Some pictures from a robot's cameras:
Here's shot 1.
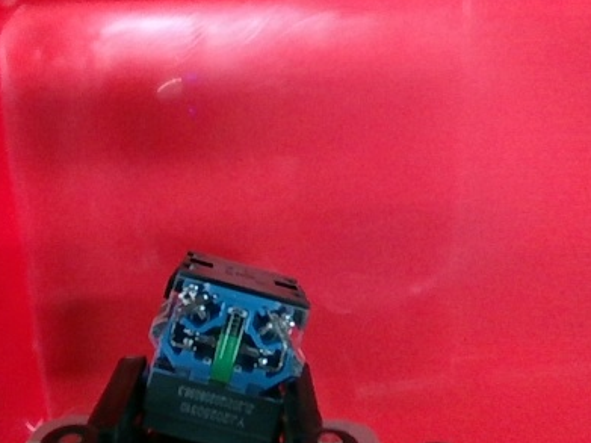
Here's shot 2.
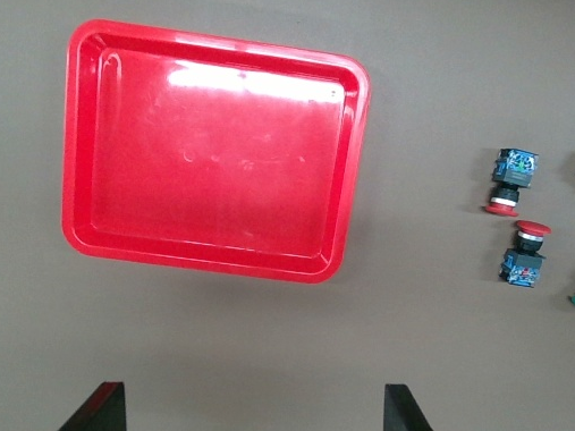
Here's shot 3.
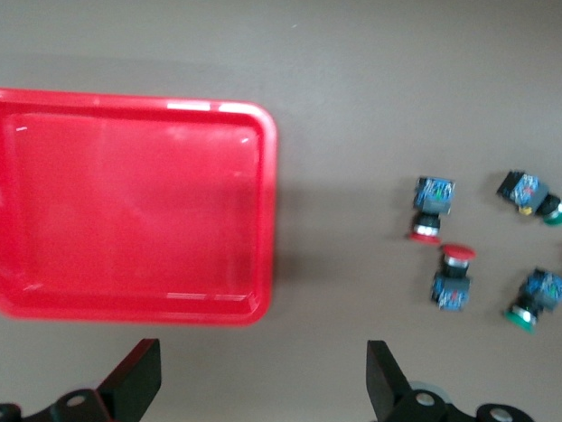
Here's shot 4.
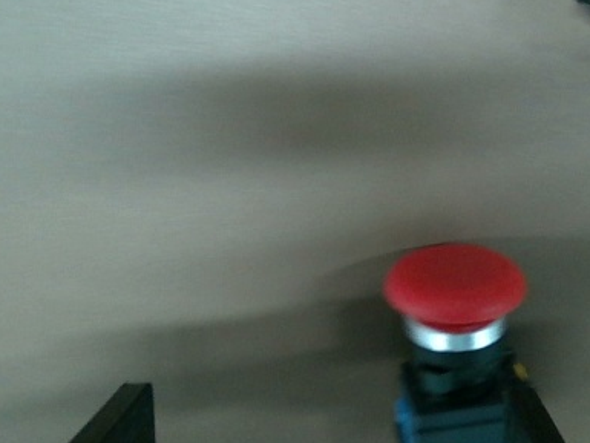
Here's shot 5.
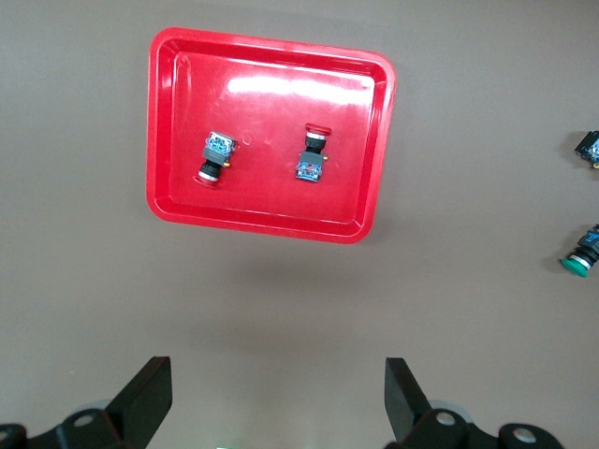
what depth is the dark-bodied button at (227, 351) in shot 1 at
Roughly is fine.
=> 6 inches
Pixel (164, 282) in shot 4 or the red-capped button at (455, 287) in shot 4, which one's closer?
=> The red-capped button at (455, 287) in shot 4
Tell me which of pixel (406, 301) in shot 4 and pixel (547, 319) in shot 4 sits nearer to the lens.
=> Pixel (406, 301) in shot 4
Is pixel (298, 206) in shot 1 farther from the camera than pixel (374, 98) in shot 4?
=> Yes
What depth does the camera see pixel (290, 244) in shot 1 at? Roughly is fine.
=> 8 inches
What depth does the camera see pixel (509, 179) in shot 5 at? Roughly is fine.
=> 21 inches
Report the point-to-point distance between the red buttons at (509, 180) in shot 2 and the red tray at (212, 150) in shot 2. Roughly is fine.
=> 14 inches
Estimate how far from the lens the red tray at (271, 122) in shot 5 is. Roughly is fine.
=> 21 inches
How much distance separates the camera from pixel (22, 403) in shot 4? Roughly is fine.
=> 8 inches
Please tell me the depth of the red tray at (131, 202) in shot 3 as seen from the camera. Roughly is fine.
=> 17 inches
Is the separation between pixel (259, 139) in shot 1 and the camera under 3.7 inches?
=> No
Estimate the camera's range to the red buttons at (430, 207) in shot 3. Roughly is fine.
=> 16 inches
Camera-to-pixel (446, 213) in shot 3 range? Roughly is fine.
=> 16 inches
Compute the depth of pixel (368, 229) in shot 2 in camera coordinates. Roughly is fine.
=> 22 inches
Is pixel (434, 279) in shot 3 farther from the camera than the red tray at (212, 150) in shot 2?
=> No
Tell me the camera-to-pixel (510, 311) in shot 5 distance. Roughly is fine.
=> 23 inches
